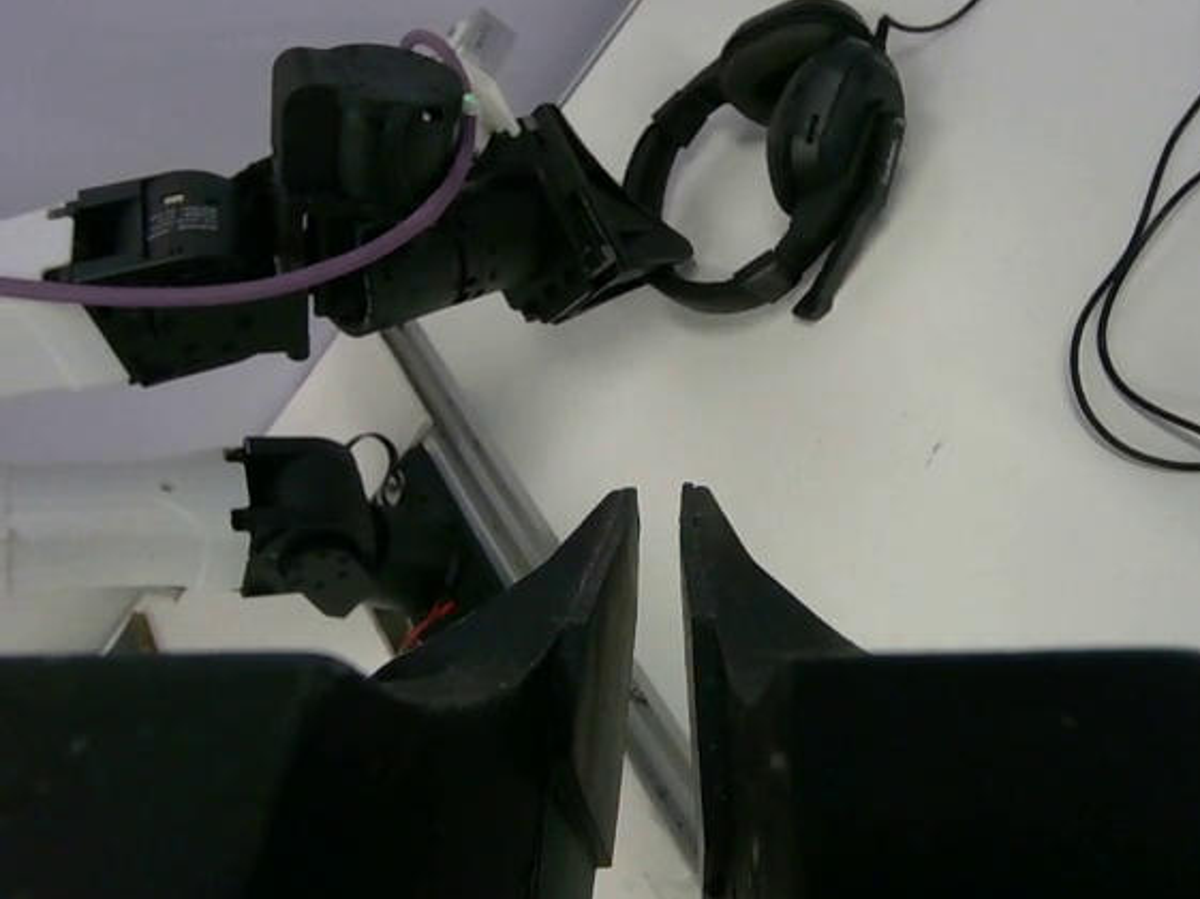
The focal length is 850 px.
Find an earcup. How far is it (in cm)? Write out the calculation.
Position in the image: (762, 54)
Endpoints: (726, 98), (841, 2)
Size in the image = √((841 - 726)² + (98 - 2)²) = 150 px
Real size ≈ 7.9 cm
Distance from the camera = focal length · real size / size in the image = 850 · 7.9 / 150 = 44.8 cm
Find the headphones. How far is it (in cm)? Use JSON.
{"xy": [801, 69], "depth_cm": 43.1}
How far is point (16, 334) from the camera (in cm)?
31.4
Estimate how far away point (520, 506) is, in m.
0.546
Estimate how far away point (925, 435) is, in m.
0.400
